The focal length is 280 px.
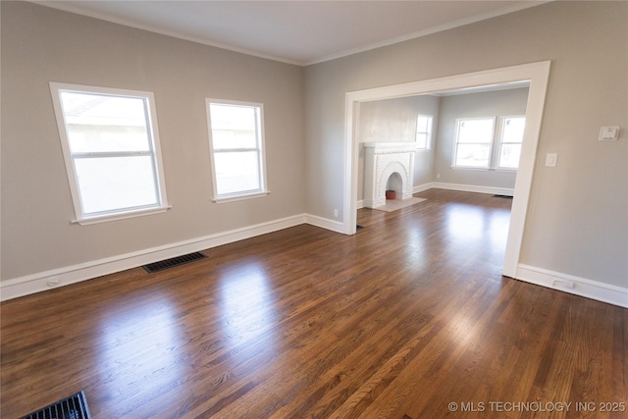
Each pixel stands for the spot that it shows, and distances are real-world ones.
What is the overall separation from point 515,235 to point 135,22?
15.3 feet

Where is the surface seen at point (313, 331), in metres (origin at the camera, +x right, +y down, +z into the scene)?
(0.00, 1.00, 2.30)

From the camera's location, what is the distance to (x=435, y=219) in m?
5.49

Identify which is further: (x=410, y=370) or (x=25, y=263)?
(x=25, y=263)

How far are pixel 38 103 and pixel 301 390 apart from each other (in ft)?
11.3

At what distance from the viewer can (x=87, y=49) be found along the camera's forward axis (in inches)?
111

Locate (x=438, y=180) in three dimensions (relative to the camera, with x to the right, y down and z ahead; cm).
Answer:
(395, -94, 892)

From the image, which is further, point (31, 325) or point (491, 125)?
point (491, 125)

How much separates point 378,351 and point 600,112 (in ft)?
9.11

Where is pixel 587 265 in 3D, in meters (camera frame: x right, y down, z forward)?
(2.62, 0.54, 2.69)

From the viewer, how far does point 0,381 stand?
1.84 metres

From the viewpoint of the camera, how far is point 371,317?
8.11ft

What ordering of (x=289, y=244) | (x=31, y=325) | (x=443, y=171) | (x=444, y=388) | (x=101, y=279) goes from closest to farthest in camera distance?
(x=444, y=388) < (x=31, y=325) < (x=101, y=279) < (x=289, y=244) < (x=443, y=171)

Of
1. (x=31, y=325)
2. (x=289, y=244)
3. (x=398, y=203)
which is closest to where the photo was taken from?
(x=31, y=325)

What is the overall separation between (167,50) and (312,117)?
2.27 metres

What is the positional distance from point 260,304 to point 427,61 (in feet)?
10.7

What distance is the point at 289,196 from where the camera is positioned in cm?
500

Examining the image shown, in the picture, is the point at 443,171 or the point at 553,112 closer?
the point at 553,112

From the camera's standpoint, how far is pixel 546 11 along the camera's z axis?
8.28 ft

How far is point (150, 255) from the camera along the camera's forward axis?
3568 mm

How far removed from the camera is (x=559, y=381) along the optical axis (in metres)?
1.79

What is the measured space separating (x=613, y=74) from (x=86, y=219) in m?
5.16

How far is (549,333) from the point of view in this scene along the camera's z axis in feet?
7.34
